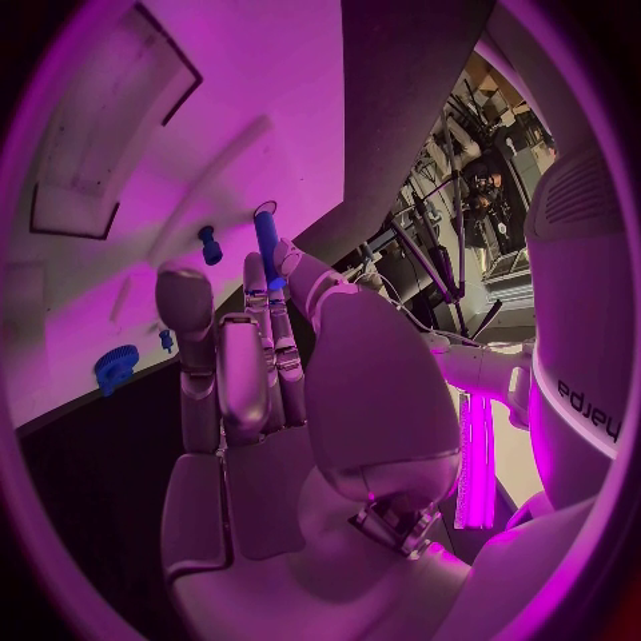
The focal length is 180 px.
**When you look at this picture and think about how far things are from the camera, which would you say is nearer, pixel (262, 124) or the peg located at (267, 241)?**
I'd say pixel (262, 124).

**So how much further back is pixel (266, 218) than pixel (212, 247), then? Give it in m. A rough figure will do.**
Just about 0.02 m.

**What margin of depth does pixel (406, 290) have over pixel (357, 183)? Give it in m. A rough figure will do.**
Pixel (406, 290) is farther by 1.14 m.

